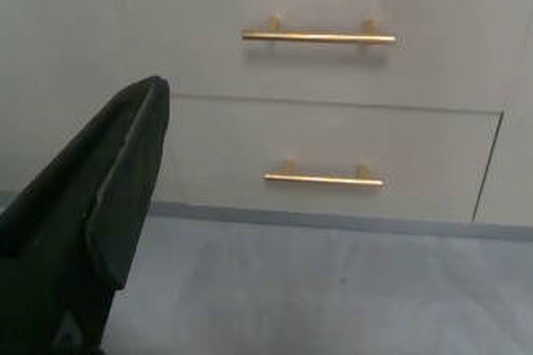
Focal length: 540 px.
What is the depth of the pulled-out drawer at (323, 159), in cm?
65.7
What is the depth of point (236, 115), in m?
0.61
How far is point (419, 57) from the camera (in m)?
0.53
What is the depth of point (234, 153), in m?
0.66
